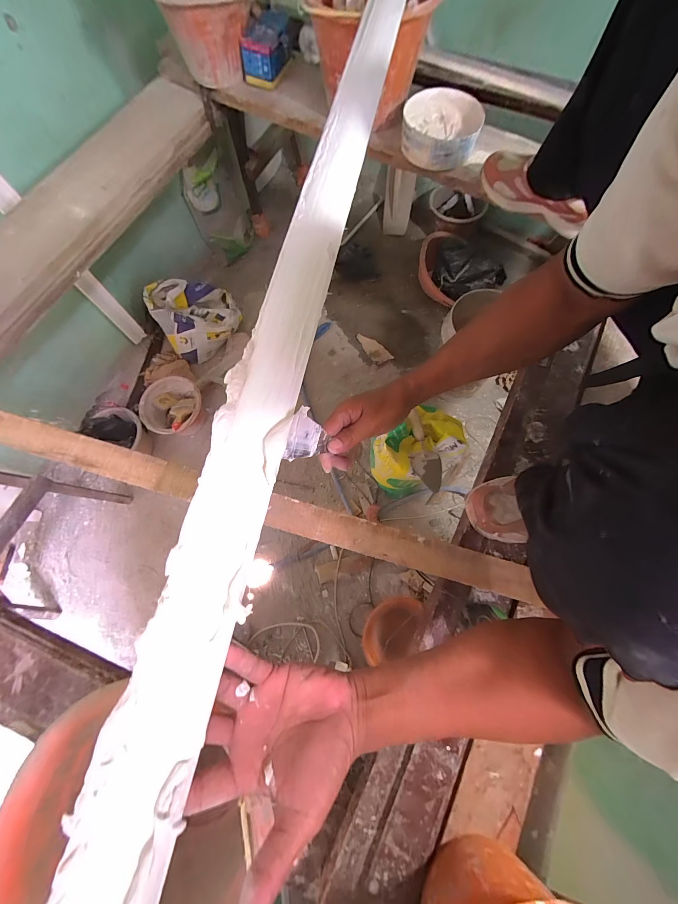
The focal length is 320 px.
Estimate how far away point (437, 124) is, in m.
0.693
